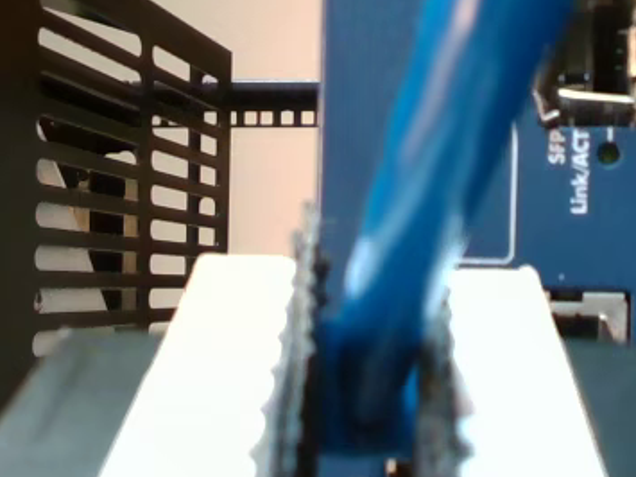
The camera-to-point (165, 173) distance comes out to 52 centimeters.
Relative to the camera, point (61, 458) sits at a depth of 8 centimeters.
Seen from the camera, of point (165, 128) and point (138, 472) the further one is point (165, 128).
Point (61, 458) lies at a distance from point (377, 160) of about 6 centimeters.
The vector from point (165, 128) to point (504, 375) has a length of 43 centimeters.
